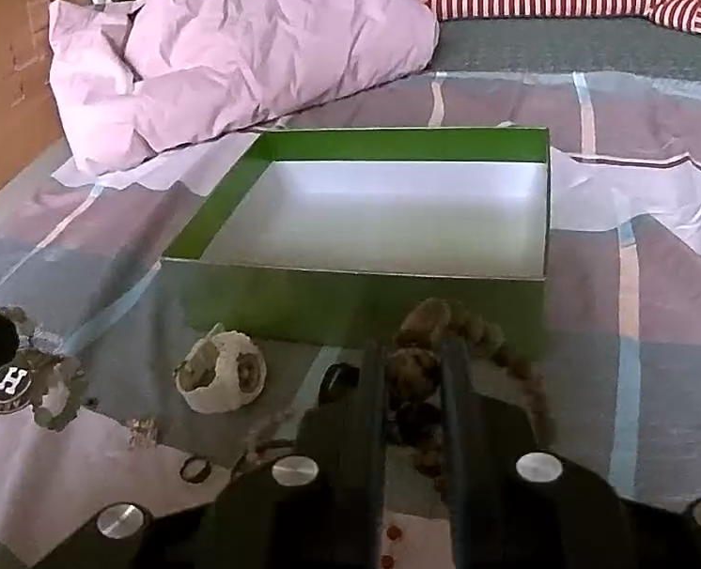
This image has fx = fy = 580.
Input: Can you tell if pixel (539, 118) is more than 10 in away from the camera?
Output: Yes.
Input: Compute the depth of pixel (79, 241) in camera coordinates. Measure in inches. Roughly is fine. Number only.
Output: 23
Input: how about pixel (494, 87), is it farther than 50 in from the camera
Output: No.
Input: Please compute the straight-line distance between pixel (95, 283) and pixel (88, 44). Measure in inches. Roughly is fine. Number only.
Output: 15
